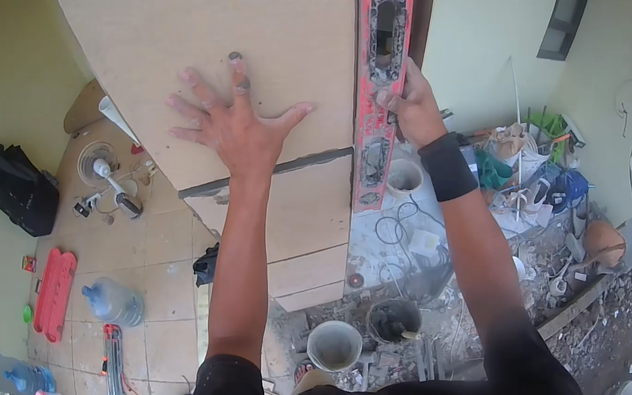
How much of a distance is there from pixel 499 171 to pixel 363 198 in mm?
1506

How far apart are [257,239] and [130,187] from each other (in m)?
2.200

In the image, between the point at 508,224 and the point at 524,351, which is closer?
the point at 524,351

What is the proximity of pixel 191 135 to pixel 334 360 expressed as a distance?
1357 mm

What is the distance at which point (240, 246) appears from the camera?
35.9cm

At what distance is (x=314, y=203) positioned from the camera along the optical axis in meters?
0.617

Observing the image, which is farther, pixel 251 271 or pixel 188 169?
pixel 188 169

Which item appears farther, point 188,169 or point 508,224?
point 508,224

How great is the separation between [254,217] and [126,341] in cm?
179.2

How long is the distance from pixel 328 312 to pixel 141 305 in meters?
1.178

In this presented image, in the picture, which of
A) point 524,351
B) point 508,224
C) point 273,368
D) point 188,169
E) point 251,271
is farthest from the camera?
point 508,224

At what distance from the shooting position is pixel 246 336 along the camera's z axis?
1.167 feet

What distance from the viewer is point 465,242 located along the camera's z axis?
0.353 meters

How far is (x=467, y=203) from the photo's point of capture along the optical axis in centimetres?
35.2

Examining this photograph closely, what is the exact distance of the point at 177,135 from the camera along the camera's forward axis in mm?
356

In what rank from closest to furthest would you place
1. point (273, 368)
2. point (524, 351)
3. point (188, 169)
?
point (524, 351) → point (188, 169) → point (273, 368)

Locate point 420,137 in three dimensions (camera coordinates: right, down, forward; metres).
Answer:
(0.142, -0.081, 0.362)

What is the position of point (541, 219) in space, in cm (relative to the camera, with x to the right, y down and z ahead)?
(162.6, 16.8, 157.9)

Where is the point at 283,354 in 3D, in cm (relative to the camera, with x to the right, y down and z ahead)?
(-17.4, 84.5, 136.4)

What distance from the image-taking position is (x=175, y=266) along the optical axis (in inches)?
65.23

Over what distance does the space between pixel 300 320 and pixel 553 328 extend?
161.3 cm

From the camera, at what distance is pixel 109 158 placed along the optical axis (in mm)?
1747

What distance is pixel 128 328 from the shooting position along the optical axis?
4.643 feet
